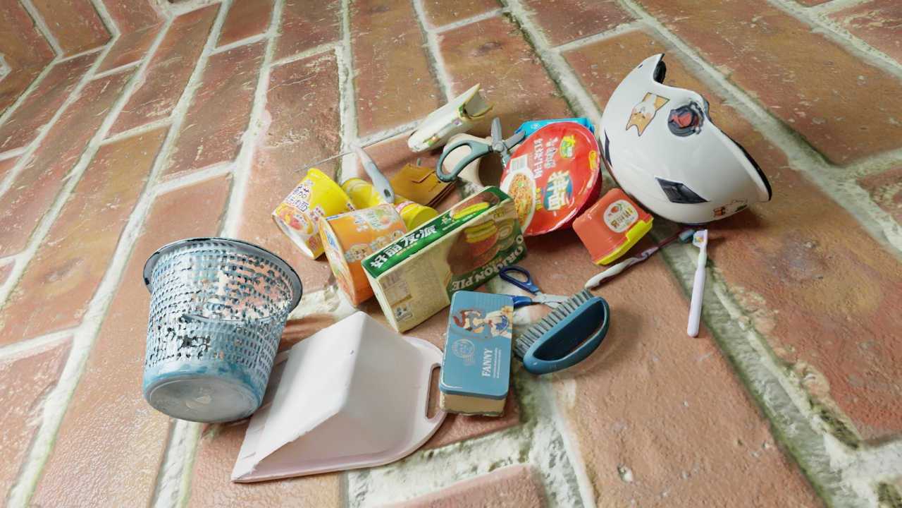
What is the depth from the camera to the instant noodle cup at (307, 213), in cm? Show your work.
Opposite edges: (337, 184), (291, 239)
Real size across the view ≈ 12.7 cm
Size in the image = √((337 - 291)² + (239 - 184)²) = 72 px
Focal length ≈ 650 px
Depth = focal length · real size / size in the image = 650 · 12.7 / 72 = 114.7 cm
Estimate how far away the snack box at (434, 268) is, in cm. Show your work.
Opposite edges: (377, 300), (517, 214)
Real size across the view ≈ 24.5 cm
Size in the image = √((517 - 377)² + (300 - 214)²) = 164 px
Depth = focal length · real size / size in the image = 650 · 24.5 / 164 = 97.1 cm
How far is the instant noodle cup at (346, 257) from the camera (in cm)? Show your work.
Opposite edges: (340, 213), (364, 301)
Real size across the view ≈ 14.2 cm
Size in the image = √((364 - 340)² + (301 - 213)²) = 91 px
Depth = focal length · real size / size in the image = 650 · 14.2 / 91 = 101.4 cm
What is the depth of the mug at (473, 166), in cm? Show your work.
Opposite edges: (489, 136), (480, 188)
Real size across the view ≈ 9.6 cm
Size in the image = √((489 - 480)² + (188 - 136)²) = 53 px
Depth = focal length · real size / size in the image = 650 · 9.6 / 53 = 117.7 cm
